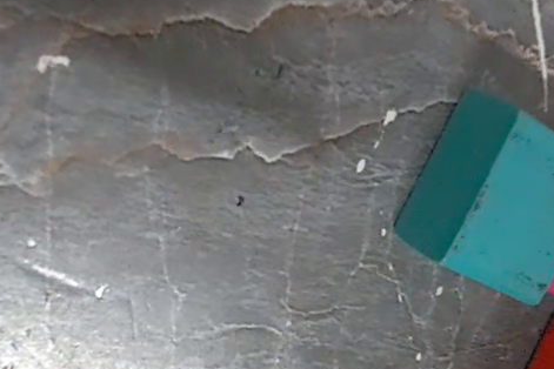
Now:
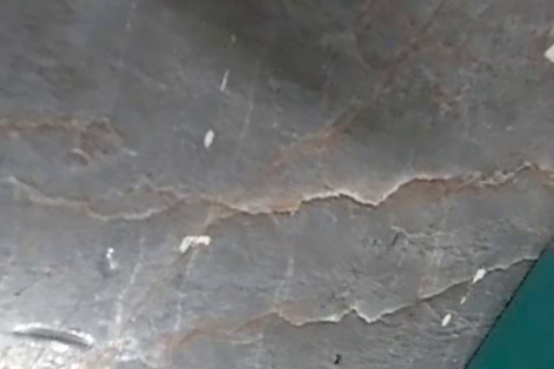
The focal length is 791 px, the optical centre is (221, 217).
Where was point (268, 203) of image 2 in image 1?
[126, 24]
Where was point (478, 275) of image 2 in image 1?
[388, 117]
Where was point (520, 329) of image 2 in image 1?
[442, 172]
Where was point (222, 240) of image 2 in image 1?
[83, 61]
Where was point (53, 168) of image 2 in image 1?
out of view
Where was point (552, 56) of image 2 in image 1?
out of view
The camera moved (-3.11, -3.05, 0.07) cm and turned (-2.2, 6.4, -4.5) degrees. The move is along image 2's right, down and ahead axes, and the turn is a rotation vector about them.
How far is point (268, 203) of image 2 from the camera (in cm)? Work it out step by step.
Match in image 1: (126, 24)
Lens distortion: small, but non-square pixels can throw off triangulation
Depth ≈ 11.2 cm
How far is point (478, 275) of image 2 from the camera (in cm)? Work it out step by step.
Match in image 1: (388, 117)
Lens distortion: small, but non-square pixels can throw off triangulation
Depth ≈ 14.4 cm
